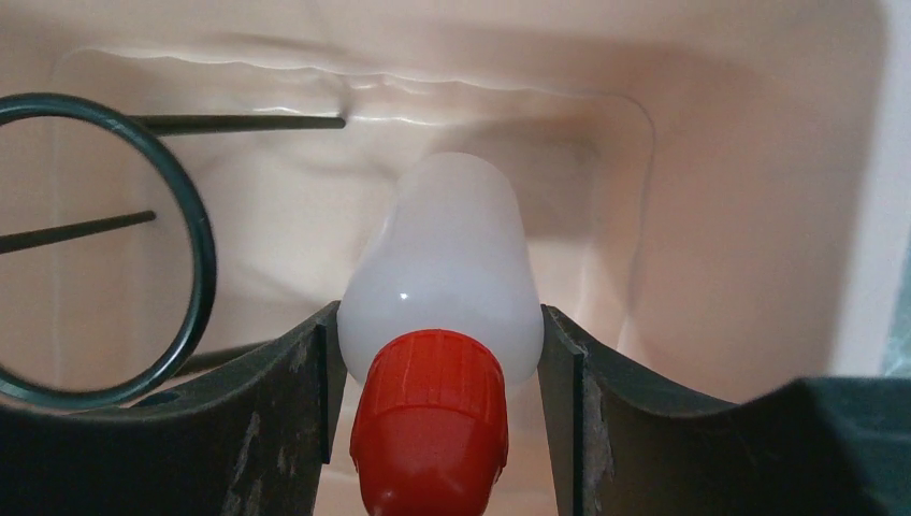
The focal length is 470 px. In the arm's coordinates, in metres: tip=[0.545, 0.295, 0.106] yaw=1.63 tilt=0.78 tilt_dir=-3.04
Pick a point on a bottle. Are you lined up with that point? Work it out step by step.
Bottle: at (440, 325)
Where the gripper would land if lowered straight down: (446, 314)
Error right in the image ≈ 0.002 m
Error up in the image ≈ 0.006 m (as if seen from straight overhead; perspective puts the point's pixel below the landing spot)
Image right, in the arm's axes = (cos(yaw), sin(yaw)) = (cos(1.63), sin(1.63)) = (-0.059, 0.998)
Image up, in the arm's axes = (-sin(yaw), cos(yaw)) = (-0.998, -0.059)
Move = error right × image right + error up × image up = 0.002 × (-0.059, 0.998) + 0.006 × (-0.998, -0.059) = (-0.006, 0.002) m
New position = tip + move = (0.545, 0.295) + (-0.006, 0.002) = (0.539, 0.297) m
Distance to move = √((-0.006)² + 0.002²) = 0.006 m
Lined up (within 0.02 m)? 0.006 < 0.02, so yes
